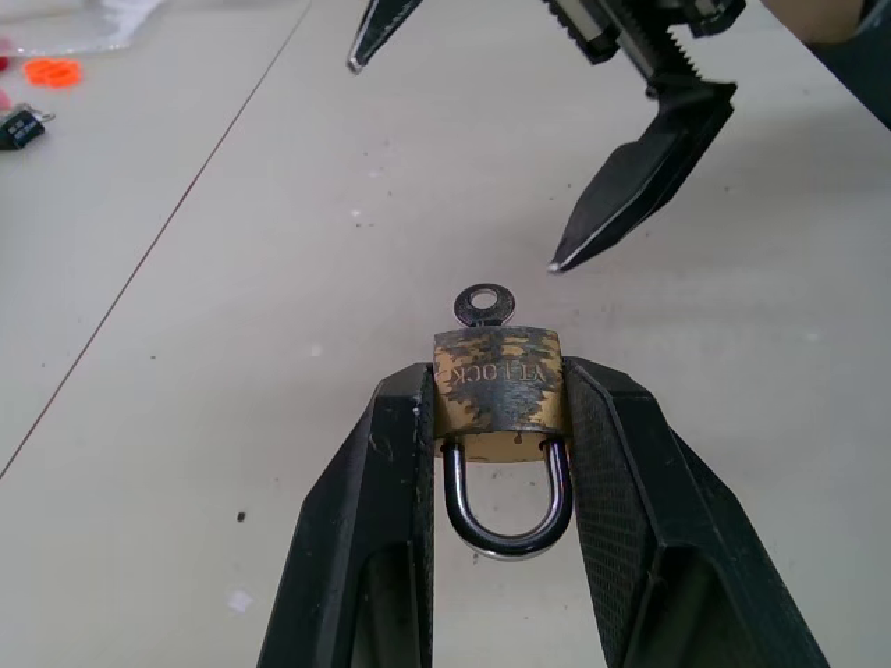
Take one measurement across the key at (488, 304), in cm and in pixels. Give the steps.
Real span ≈ 1.3 cm
Opposite edges: (454, 304), (514, 304)
Span in pixels = 514 - 454 = 60 px
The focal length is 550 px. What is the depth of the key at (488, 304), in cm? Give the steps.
Depth = focal length × real span / span in pixels = 550 × 1.3 / 60 = 11.9 cm
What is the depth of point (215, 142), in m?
0.336
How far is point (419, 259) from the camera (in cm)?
24.7
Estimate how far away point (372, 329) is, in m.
0.220
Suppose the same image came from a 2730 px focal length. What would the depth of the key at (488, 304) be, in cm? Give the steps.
Depth = focal length × real span / span in pixels = 2730 × 1.3 / 60 = 59.1 cm
